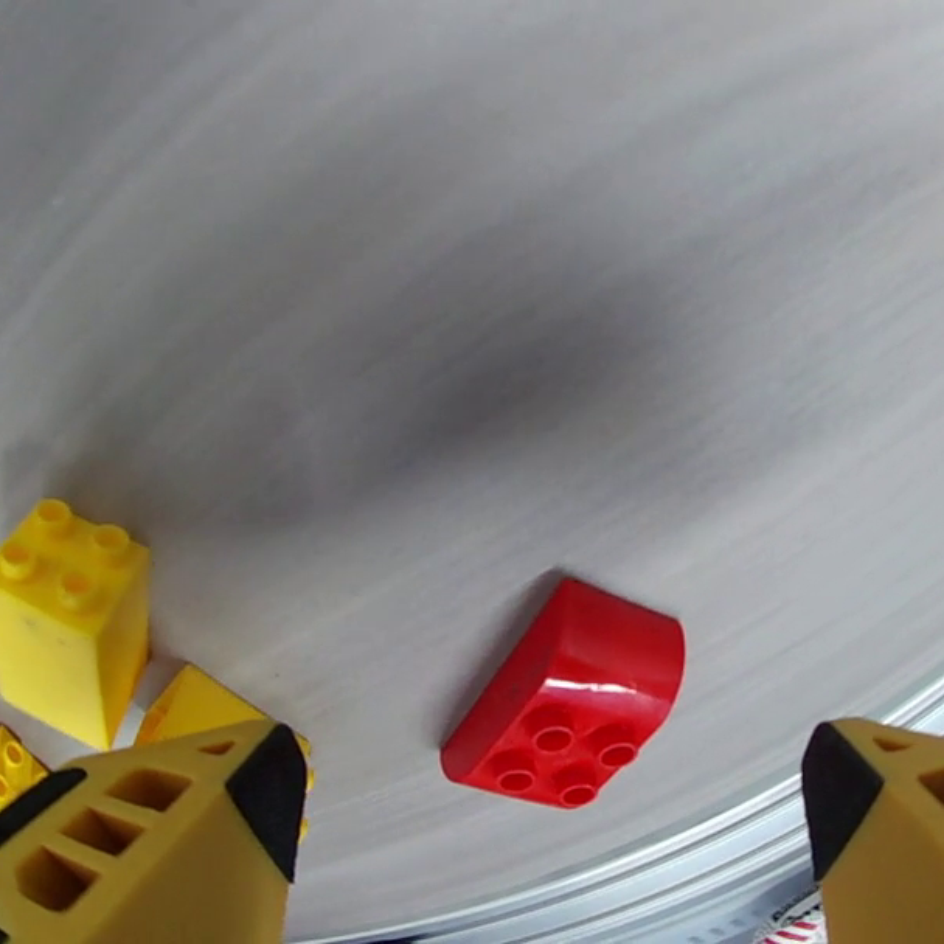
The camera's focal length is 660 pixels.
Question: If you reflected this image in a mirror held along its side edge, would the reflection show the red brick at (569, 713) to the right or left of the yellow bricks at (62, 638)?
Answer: left

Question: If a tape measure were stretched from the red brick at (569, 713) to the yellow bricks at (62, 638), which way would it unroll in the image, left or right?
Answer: left

